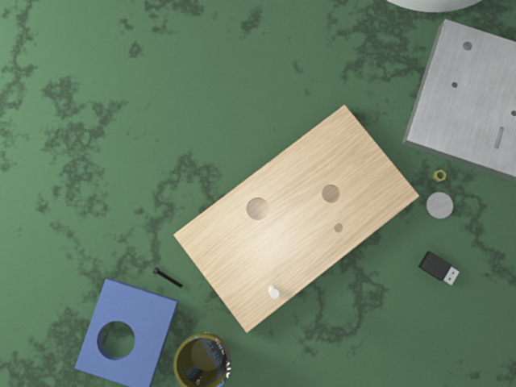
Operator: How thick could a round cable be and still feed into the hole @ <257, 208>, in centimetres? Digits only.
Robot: 2.1
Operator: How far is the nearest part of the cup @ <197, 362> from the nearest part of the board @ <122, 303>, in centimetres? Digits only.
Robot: 1.9
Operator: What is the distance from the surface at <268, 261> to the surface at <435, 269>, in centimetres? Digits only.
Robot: 15.1
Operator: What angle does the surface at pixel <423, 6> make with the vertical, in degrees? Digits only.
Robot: 3
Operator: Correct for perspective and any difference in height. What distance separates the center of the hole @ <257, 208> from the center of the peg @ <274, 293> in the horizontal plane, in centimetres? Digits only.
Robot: 7.2
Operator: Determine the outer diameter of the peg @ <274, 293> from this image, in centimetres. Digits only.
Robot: 0.7
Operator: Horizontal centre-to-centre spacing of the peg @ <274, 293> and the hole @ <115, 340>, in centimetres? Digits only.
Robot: 14.4
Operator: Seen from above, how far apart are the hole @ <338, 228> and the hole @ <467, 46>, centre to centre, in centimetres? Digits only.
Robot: 21.1
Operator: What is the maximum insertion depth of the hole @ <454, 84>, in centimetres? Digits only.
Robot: 0.7
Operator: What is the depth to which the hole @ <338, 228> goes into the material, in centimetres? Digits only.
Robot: 0.3
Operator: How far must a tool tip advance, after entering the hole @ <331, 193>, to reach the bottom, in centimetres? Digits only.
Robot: 0.7
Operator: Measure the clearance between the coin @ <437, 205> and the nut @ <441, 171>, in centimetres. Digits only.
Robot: 1.0
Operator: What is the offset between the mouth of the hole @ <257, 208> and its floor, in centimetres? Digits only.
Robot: 0.7
